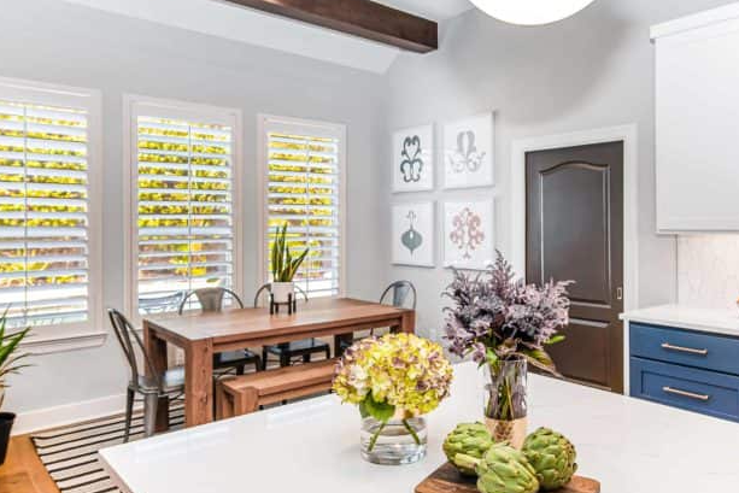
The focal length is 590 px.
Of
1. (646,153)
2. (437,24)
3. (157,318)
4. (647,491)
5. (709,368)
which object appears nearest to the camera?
(647,491)

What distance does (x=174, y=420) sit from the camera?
4.29 metres

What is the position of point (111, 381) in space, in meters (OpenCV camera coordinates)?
(-1.85, 0.99, 4.53)

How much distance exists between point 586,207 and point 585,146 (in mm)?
417

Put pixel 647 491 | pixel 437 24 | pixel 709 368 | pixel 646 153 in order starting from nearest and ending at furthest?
pixel 647 491
pixel 709 368
pixel 646 153
pixel 437 24

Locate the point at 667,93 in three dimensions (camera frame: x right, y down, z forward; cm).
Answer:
(164, -84, 305)

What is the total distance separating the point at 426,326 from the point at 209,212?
6.75 ft

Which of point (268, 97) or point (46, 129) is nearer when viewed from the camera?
point (46, 129)

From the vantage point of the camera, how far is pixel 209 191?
4.87m

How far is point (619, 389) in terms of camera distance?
3620 millimetres

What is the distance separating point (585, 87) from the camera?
383cm

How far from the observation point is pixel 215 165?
4.90 m

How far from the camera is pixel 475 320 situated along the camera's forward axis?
115 cm

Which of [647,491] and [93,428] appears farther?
[93,428]

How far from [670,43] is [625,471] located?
271cm

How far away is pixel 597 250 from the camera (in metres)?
3.75

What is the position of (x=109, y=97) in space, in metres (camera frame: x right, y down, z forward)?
(-1.83, -1.06, 4.46)

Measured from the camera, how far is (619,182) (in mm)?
3608

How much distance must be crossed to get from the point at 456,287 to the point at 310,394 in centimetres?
259

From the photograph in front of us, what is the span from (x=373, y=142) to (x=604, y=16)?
2.62m

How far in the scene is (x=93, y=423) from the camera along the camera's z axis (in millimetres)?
4343

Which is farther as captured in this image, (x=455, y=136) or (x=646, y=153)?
(x=455, y=136)

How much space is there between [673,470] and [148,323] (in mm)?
3362
